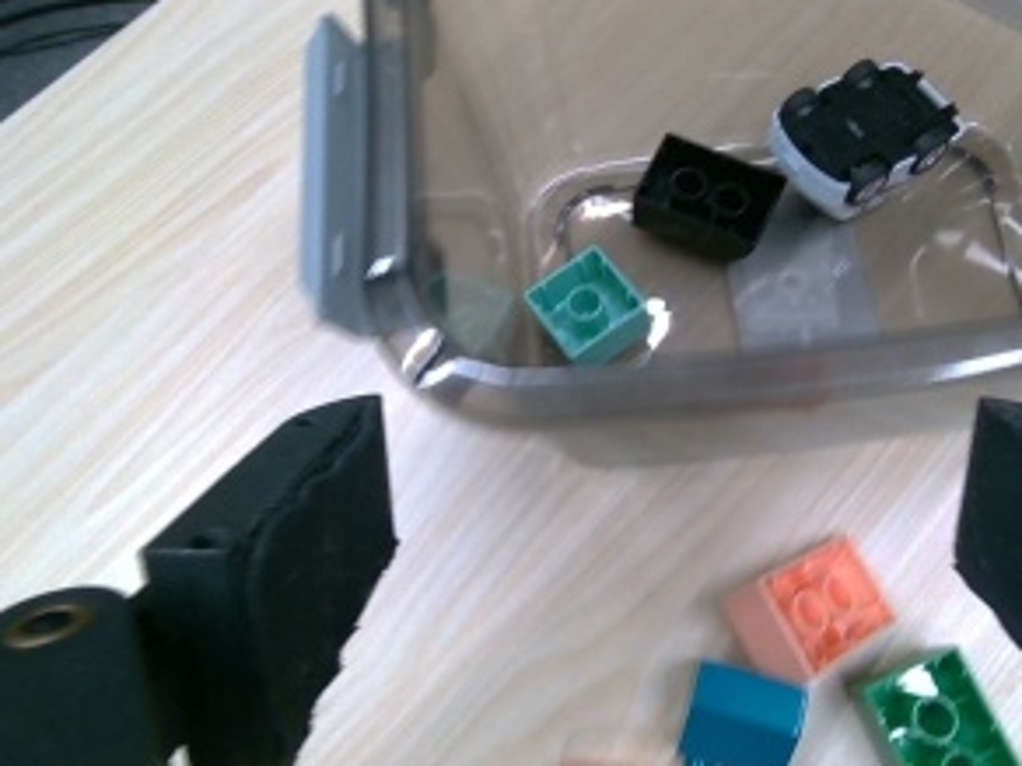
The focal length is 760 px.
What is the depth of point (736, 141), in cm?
30.9
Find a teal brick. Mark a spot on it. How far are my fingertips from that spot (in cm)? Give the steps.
Where the fingertips would meet: pixel (673, 453), depth: about 11.4 cm
Teal brick: pixel (586, 302), depth: about 27.1 cm
Forward = object depth - fingertip depth = 27.1 - 11.4 = 15.7 cm
Right of the fingertips: about -1.8 cm
Down from the fingertips: about -4.3 cm
Total distance = sqrt(forward^2 + right^2 + down^2) = sqrt(15.7^2 + (-1.8)^2 + (-4.3)^2) = 16.4 cm
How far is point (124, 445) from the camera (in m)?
0.284
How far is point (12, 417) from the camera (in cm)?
29.1
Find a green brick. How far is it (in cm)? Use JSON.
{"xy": [925, 701], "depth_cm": 22.2}
